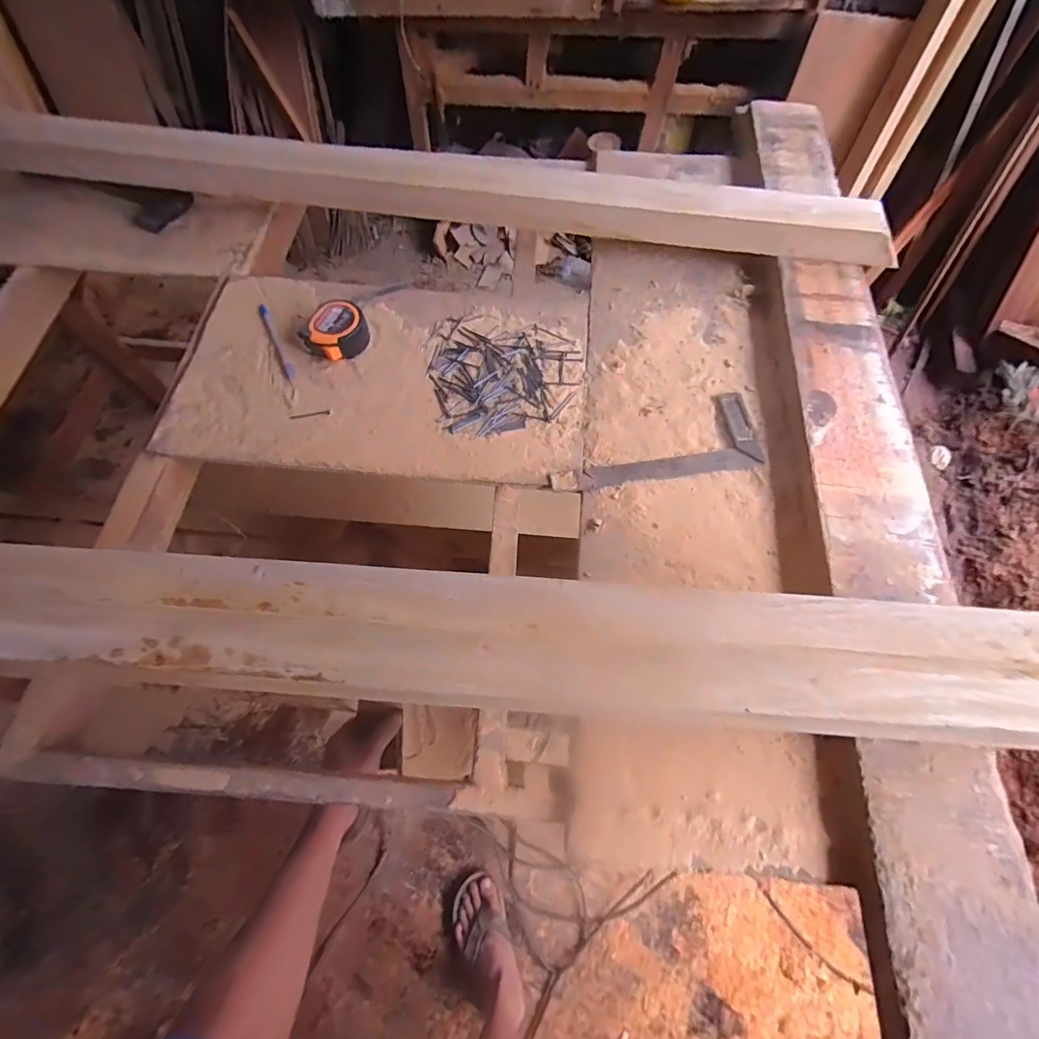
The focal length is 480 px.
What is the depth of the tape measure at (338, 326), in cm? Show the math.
Edge pixels: (298, 333), (370, 333)
Physical size across the view ≈ 9.4 cm
Size in the image = 370 - 298 = 72 px
Distance = focal length × physical size / size in the image = 480 × 9.4 / 72 = 62.7 cm
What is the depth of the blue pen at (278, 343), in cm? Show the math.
Edge pixels: (260, 304), (293, 383)
Physical size across the view ≈ 11.4 cm
Size in the image = √((293 - 260)² + (383 - 304)²) = 86 px
Distance = focal length × physical size / size in the image = 480 × 11.4 / 86 = 63.6 cm
